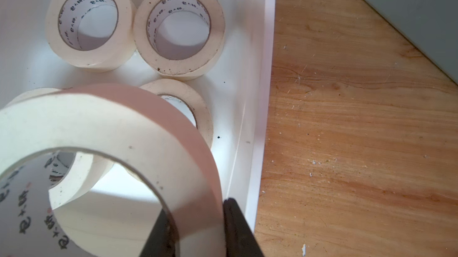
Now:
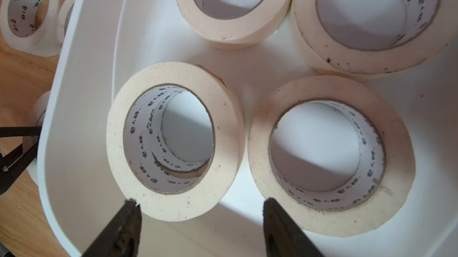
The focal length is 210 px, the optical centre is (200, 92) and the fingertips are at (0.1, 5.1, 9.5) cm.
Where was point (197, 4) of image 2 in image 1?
[66, 41]
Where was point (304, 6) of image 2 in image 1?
[140, 36]
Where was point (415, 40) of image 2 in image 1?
[202, 49]
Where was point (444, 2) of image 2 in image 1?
[212, 25]
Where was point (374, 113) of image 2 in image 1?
[187, 98]
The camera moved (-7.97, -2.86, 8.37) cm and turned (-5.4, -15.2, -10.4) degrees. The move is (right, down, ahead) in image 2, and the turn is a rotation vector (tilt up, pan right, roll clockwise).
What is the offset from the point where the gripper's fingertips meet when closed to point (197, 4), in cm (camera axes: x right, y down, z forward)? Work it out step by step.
Same point in image 1: (66, 41)
Lens distortion: small
Corrected for the turn = (66, 41) rotated by (5.4, 15.2, 10.4) degrees = (143, 10)
Parallax in x = 143 − 197 = -54 px
Pixels from centre = 143 − 200 = -57 px
Depth = (focal length × move right − pixels from centre × move ahead) ÷ parallax = (210 × (-7.97) − (-57) × 8.37) ÷ (-54) = (-1673.7 − (-477.09)) ÷ (-54) = -1196.61 ÷ (-54) = 22.2 cm
Right of the camera ≈ -0.3 cm
Down from the camera ≈ -8.7 cm
From the fingertips = (right, down, depth) − fingertips = (-0.3, -8.7, 22.2) − (0.1, 5.1, 9.5) = (-0.4, -13.8, 12.7) cm
Between the fingers? no
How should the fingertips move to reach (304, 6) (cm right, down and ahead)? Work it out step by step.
Same point in image 1: (140, 36)
Lens distortion: small
Corrected for the turn = (140, 36) rotated by (5.4, 15.2, 10.4) degrees = (209, 11)
Parallax in x = 209 − 304 = -95 px
Pixels from centre = 209 − 200 = 9 px
Depth = (focal length × move right − pixels from centre × move ahead) ÷ parallax = (210 × (-7.97) − 9 × 8.37) ÷ (-95) = (-1673.7 − 75.33) ÷ (-95) = -1749.03 ÷ (-95) = 18.4 cm
Right of the camera ≈ 9.2 cm
Down from the camera ≈ -7.0 cm
From the fingertips = (right, down, depth) − fingertips = (9.2, -7.0, 18.4) − (0.1, 5.1, 9.5) = (9.1, -12.1, 8.9) cm
Between the fingers? no
